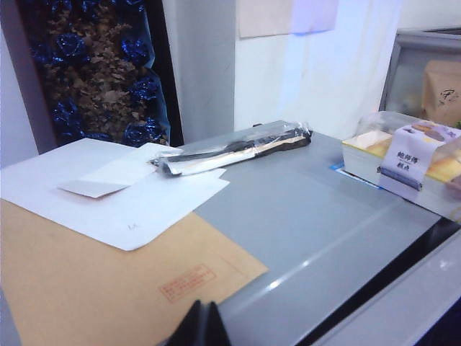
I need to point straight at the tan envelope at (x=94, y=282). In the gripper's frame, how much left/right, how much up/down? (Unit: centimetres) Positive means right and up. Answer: -8.5, -8.8
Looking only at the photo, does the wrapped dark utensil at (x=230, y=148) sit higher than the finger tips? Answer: yes
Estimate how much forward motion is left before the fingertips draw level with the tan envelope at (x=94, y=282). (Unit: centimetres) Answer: 8.9
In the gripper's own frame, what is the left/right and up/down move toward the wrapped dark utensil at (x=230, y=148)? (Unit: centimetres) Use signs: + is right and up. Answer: -0.1, -8.6
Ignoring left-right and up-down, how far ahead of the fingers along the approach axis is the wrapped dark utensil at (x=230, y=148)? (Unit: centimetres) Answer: 29.8
